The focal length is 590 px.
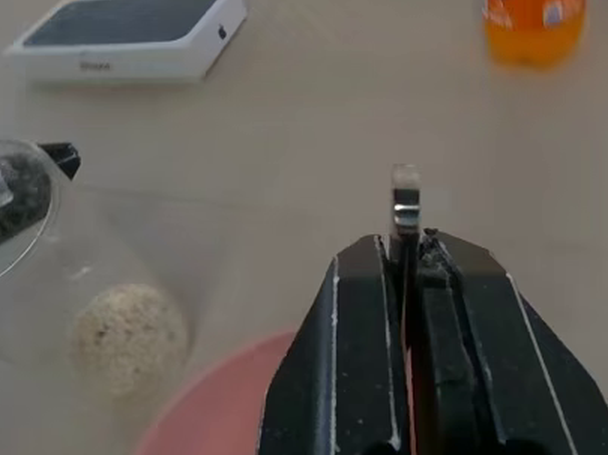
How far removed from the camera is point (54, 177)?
0.248m

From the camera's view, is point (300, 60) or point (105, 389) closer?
point (105, 389)

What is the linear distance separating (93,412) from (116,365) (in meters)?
0.023

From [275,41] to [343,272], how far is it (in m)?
0.407

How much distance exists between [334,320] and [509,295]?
22 millimetres

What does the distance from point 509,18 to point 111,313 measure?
271 millimetres

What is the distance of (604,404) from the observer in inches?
2.35

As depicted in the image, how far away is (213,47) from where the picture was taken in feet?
1.475

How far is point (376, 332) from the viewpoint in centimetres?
6.6

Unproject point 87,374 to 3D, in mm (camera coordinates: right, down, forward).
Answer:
(-98, 67, 279)

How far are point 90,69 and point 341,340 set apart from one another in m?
0.460

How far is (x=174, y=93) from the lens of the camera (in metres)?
0.442

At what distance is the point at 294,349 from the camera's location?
69mm

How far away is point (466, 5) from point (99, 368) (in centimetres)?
34.5

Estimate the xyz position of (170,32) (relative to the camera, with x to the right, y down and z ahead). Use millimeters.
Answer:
(-97, -143, 438)

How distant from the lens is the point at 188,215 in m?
0.351

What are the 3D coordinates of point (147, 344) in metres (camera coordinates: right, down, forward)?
(-0.072, 0.054, 0.283)

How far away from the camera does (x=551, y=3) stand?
0.321 m

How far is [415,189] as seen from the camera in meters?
0.080
